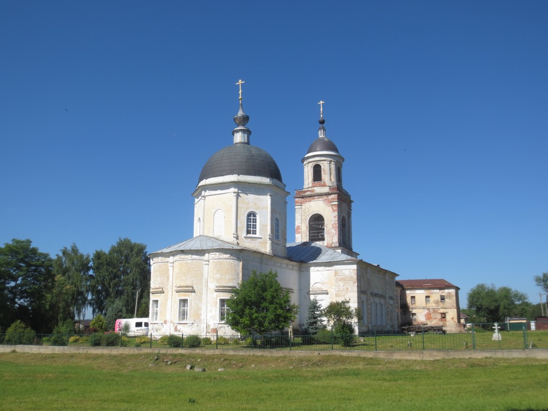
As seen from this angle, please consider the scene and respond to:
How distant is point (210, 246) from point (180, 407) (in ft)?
59.5

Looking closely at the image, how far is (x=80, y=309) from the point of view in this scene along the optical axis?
1923 inches

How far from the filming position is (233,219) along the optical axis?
32.4 meters

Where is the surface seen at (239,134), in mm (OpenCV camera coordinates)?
(-2437, -5044, 36625)

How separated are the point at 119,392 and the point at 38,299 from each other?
85.3 feet

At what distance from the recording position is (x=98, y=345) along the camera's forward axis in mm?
25656

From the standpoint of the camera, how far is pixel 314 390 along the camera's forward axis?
46.5ft

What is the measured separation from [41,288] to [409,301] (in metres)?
34.7

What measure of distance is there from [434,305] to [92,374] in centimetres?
4089

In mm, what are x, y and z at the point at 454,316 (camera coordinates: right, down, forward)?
(17824, 10938, 51344)

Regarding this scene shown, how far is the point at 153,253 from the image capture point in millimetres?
30469

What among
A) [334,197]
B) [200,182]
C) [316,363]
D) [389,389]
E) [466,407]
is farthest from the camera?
[334,197]

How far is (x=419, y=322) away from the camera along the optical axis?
170 ft

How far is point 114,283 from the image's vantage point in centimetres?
4888

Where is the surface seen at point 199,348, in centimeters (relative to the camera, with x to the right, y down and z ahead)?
(-340, 649, 2359)

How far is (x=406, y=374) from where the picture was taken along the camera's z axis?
16.9m

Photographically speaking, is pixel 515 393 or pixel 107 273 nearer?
pixel 515 393

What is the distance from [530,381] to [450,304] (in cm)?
3901

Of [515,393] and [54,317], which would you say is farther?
[54,317]

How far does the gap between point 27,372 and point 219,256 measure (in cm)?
1224

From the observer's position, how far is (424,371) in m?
17.5

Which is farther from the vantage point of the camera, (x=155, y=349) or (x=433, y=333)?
(x=433, y=333)

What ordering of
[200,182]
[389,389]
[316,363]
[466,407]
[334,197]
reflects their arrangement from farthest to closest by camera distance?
[334,197] → [200,182] → [316,363] → [389,389] → [466,407]
